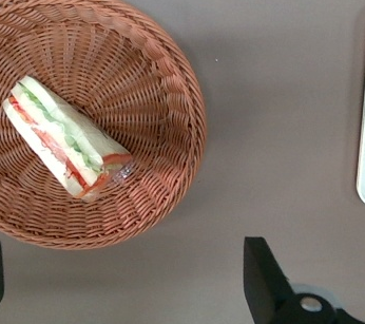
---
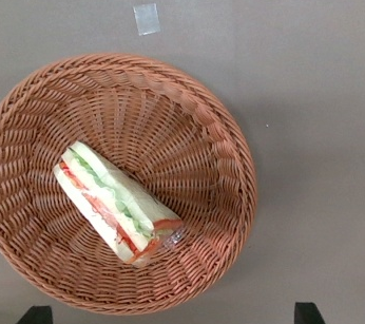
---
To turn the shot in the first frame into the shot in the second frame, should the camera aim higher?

yes

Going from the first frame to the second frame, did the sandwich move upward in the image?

no

